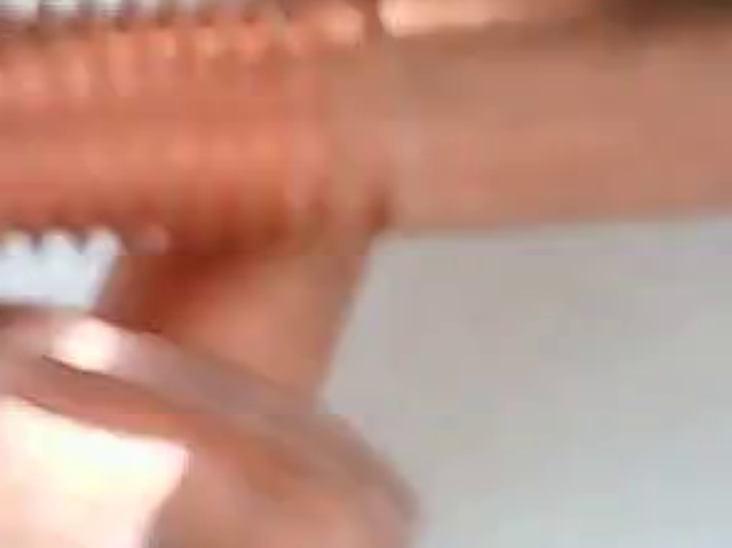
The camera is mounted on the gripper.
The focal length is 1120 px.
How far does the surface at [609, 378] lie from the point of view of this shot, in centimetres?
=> about 14.4 centimetres
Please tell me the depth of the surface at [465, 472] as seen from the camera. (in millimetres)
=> about 147 millimetres
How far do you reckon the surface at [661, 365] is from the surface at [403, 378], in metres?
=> about 0.031 metres
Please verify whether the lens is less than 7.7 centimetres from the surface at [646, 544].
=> no
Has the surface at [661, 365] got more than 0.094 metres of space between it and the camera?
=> yes
